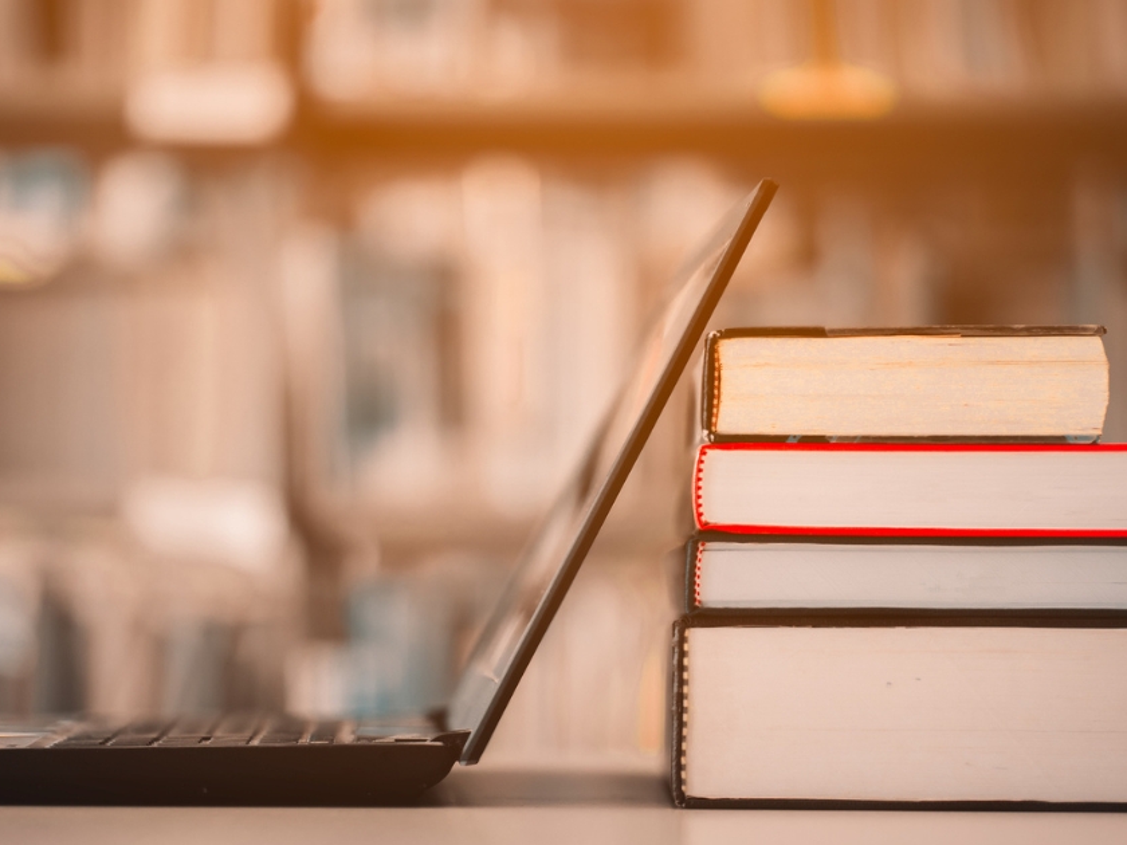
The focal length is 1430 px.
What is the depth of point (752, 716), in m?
0.484
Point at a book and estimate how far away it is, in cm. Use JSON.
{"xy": [961, 714], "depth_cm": 48.1}
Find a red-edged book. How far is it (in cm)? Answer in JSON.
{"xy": [941, 490], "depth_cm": 49.2}
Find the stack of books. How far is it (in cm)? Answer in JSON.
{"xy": [946, 582], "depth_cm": 48.5}
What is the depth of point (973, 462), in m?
0.492
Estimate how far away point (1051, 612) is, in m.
0.482
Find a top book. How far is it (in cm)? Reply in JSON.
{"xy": [907, 384], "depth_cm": 49.9}
